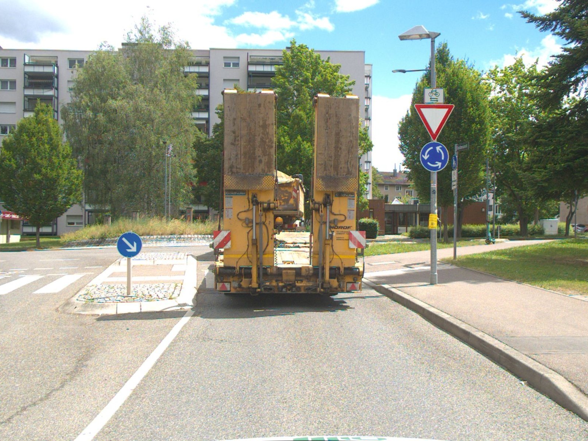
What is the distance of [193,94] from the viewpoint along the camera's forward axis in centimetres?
6198

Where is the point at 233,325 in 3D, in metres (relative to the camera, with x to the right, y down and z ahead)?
(-0.90, 1.47, 8.82)

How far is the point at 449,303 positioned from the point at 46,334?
605cm

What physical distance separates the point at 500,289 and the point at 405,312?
2.83 meters

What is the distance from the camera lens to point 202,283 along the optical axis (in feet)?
44.3

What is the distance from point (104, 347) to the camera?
281 inches

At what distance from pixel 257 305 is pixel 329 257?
65.2 inches

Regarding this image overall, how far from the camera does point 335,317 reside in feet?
30.5

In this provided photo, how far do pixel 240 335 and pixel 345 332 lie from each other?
1.45 metres

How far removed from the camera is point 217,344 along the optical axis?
737cm

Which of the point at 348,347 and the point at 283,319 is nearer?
the point at 348,347

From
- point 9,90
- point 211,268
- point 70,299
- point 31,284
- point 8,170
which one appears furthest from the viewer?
point 9,90

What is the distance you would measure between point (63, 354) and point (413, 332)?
450 centimetres

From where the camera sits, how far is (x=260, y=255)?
9552mm

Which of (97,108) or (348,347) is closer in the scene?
(348,347)

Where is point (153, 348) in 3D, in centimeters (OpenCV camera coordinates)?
(-167, 144, 707)

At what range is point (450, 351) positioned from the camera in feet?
23.0

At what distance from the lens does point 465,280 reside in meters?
12.9

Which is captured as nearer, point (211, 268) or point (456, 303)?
point (456, 303)

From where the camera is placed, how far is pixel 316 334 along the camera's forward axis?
8009mm

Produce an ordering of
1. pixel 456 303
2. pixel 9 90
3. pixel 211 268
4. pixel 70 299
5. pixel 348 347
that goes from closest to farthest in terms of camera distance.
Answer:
pixel 348 347 < pixel 456 303 < pixel 70 299 < pixel 211 268 < pixel 9 90

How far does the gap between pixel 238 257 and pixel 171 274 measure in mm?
6200

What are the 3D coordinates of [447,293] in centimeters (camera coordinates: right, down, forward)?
(283, 129, 1087)
